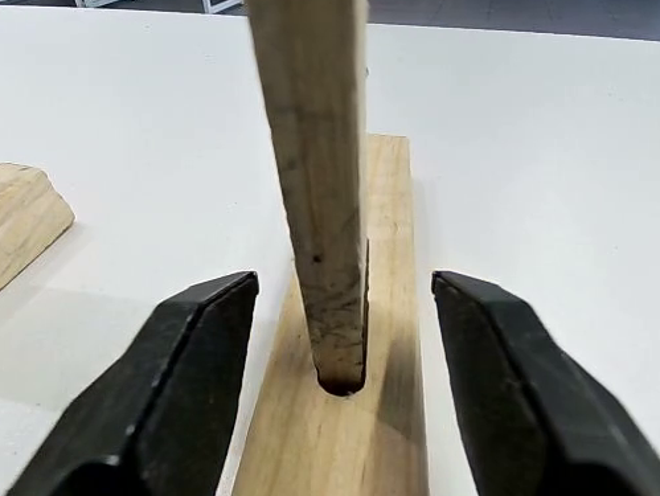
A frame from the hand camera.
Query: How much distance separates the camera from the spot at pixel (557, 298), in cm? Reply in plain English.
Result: The distance from the camera to the spot at pixel (557, 298) is 12.5 cm.
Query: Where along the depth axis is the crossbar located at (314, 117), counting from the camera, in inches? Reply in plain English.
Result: The distance between the lens and the crossbar located at (314, 117) is 2.0 in.
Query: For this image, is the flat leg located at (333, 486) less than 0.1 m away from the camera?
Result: yep
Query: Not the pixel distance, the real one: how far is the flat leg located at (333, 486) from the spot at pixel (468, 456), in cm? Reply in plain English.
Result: The actual distance between the flat leg located at (333, 486) and the spot at pixel (468, 456) is close to 2.7 cm.
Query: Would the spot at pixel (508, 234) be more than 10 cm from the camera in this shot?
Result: yep
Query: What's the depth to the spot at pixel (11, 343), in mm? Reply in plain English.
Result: The distance from the camera to the spot at pixel (11, 343) is 123 mm.
